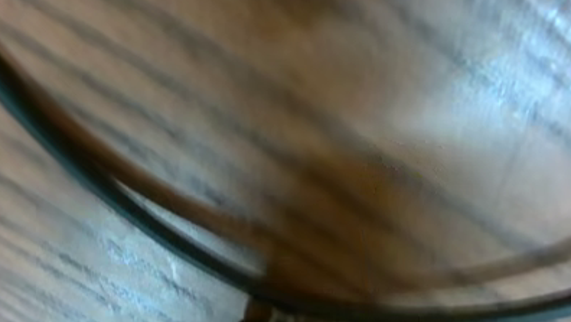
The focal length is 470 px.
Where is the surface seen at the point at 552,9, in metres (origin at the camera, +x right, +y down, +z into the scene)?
(0.038, -0.021, 0.068)

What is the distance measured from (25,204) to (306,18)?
0.06 metres

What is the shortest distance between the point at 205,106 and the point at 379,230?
0.04 metres

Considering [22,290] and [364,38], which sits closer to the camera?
[364,38]

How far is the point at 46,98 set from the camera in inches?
3.15

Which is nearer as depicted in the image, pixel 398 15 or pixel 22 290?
pixel 398 15

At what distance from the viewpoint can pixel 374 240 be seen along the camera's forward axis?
0.274ft

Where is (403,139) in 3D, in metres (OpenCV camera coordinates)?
(0.019, -0.003, 0.077)

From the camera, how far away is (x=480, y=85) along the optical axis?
73mm

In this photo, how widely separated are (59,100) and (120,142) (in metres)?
0.01

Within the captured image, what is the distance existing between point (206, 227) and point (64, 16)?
0.04m

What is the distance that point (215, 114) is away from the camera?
0.256 feet

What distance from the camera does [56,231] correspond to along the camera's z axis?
0.293 feet

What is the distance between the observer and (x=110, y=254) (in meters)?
0.09

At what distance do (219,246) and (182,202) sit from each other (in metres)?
0.01

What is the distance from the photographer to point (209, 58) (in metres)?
0.07

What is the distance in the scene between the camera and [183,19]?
7.3 centimetres

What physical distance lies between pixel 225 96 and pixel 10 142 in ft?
0.14

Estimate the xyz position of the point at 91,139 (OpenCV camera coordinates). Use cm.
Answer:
(-3.4, -0.4, 8.2)

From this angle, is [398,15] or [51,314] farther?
[51,314]

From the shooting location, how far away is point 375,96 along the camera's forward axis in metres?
0.07
